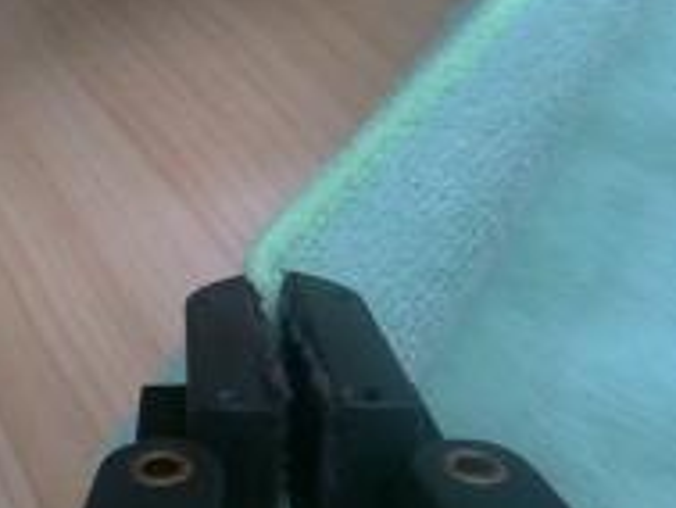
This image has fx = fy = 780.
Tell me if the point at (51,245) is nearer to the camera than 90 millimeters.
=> No
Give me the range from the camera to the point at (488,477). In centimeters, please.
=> About 7 centimeters
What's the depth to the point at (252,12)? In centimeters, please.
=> About 24 centimeters
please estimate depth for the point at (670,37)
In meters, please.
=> About 0.24 meters
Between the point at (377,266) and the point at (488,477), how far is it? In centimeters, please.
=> About 6 centimeters
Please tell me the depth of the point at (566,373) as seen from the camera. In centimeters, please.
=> About 18 centimeters
